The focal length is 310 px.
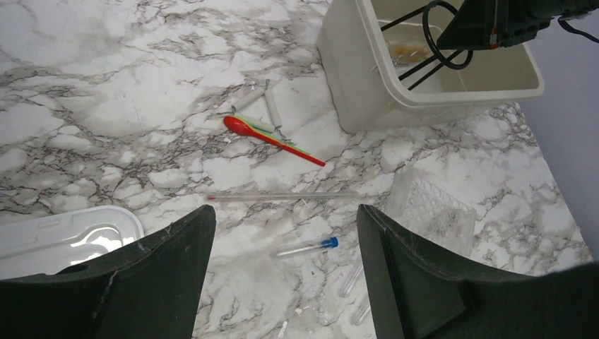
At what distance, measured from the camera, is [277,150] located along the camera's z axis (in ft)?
1.327

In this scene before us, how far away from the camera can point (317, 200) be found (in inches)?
16.02

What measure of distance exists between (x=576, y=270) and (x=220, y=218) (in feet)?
1.122

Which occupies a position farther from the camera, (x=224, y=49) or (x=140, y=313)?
(x=224, y=49)

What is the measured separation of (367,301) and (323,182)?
16.5 cm

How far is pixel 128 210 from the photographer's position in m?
0.309

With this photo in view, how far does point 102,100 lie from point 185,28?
5.73 inches

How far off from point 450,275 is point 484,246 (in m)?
0.524

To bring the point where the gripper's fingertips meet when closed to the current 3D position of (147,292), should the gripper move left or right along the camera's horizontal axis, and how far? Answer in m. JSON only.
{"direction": "left", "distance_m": 0.034}

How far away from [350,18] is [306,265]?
31.5cm

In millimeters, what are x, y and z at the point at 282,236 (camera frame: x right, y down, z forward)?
(-24, 78, 374)

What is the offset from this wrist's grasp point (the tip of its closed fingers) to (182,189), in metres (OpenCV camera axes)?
(-0.128, 0.000, 0.196)

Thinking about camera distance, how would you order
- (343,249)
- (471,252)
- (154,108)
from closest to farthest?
(154,108)
(343,249)
(471,252)

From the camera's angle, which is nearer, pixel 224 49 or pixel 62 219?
pixel 62 219

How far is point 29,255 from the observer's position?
26.4 centimetres

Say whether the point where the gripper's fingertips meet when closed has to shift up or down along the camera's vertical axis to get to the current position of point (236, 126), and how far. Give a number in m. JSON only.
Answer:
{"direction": "up", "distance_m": 0.077}

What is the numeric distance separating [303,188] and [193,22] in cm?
27.0

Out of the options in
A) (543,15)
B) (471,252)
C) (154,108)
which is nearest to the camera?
(543,15)

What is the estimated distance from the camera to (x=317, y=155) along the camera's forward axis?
42.6 centimetres

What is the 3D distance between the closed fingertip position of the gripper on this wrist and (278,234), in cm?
23.2

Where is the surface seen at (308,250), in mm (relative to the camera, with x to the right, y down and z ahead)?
(7, 96, 381)

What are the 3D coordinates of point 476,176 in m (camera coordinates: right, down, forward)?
(0.311, 0.007, 0.542)

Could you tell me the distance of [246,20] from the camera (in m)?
0.444

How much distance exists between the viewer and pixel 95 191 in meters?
0.312

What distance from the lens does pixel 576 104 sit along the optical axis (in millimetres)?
610

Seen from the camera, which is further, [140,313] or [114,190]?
[114,190]

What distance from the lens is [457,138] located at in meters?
0.551
